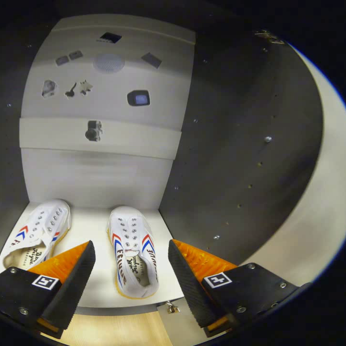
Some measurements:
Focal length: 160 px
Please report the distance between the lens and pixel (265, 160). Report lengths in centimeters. 15.9 centimeters
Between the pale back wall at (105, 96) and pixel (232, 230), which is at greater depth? The pale back wall at (105, 96)
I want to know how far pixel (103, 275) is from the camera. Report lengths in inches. 7.1 inches
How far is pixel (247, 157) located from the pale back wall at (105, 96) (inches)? 10.6 inches
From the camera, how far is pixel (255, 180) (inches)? 6.7 inches
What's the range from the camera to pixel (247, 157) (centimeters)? 18.6 centimeters
